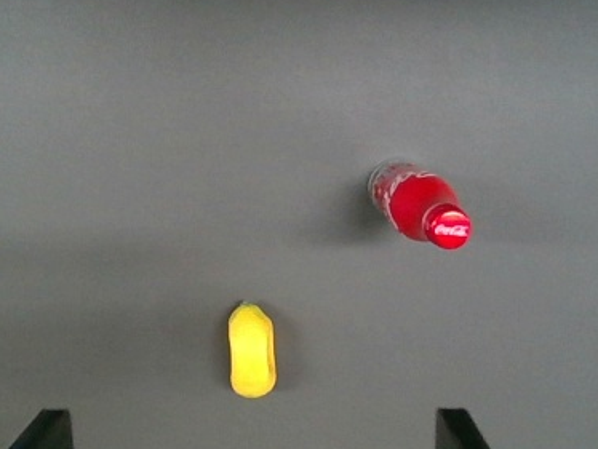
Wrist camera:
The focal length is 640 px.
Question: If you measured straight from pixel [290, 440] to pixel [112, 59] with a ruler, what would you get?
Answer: 41 centimeters

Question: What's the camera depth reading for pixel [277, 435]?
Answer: 65 centimeters

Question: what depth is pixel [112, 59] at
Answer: 57 centimeters

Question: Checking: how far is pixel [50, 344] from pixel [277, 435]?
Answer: 24 centimeters

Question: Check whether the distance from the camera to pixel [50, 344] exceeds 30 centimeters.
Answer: yes

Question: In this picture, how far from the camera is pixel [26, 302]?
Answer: 61 centimeters

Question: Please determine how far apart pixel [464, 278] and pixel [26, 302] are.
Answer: 43 centimeters

